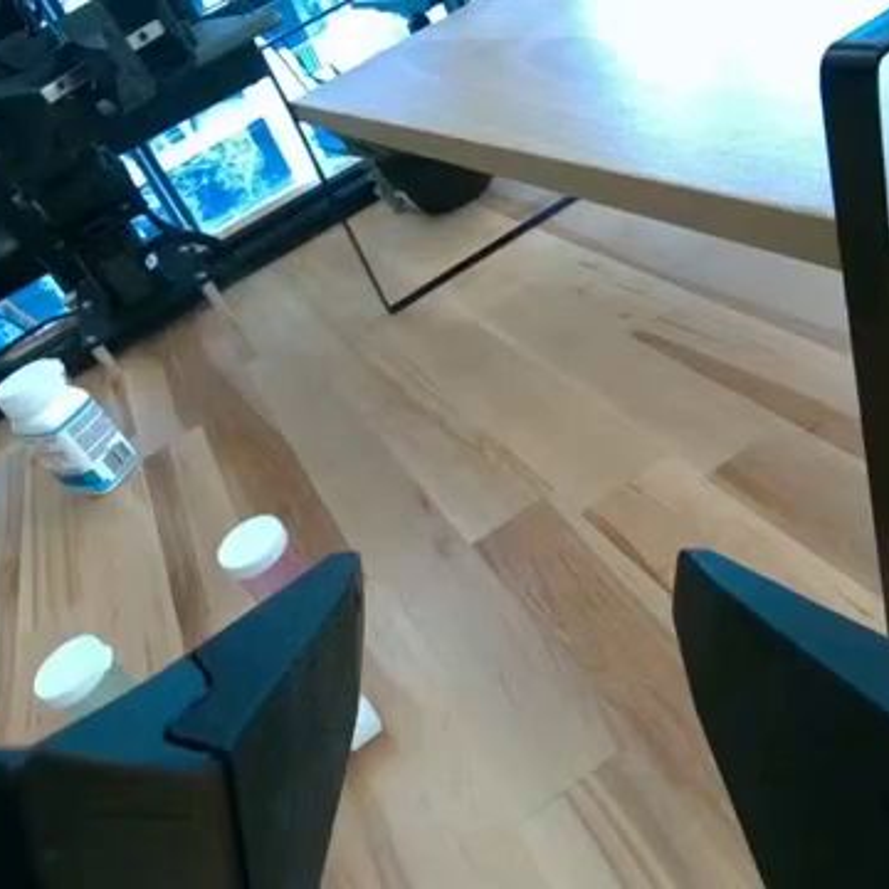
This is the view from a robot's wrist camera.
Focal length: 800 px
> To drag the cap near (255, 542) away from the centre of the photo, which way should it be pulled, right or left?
left
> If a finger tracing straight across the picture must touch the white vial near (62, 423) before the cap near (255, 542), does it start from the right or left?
left
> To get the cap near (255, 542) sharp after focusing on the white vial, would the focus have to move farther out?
no
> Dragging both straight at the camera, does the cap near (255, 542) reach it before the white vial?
yes
